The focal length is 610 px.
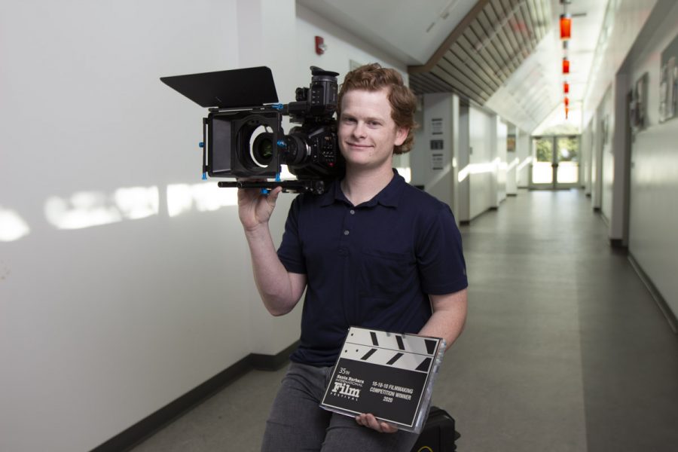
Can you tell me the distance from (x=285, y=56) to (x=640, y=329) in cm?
340

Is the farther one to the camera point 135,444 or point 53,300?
point 135,444

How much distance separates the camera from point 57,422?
248 centimetres

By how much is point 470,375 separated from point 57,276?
255cm

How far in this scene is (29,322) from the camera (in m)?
2.35

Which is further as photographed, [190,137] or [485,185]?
[485,185]

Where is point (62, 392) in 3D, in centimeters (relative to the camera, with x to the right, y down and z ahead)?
(-114, 69, 250)

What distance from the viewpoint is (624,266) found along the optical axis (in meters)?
7.39

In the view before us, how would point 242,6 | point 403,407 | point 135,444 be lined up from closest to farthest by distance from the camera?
point 403,407 → point 135,444 → point 242,6

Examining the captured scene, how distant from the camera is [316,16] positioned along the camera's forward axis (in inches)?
193

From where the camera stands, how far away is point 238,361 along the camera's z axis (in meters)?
3.87

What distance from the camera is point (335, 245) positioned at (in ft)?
5.55

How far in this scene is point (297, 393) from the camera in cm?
166

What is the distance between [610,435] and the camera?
2.95m

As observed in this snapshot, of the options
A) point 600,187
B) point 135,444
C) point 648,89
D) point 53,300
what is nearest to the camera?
point 53,300

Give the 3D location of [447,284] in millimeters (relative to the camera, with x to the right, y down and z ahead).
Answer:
(294, 157, 1633)

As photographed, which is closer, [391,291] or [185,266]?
[391,291]

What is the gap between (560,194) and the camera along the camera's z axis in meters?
22.6

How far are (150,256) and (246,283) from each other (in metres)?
1.00

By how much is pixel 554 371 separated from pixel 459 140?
9.49 m

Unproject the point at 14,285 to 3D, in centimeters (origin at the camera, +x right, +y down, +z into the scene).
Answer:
(-123, 23, 229)

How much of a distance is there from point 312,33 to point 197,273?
234cm

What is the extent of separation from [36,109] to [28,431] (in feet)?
4.11
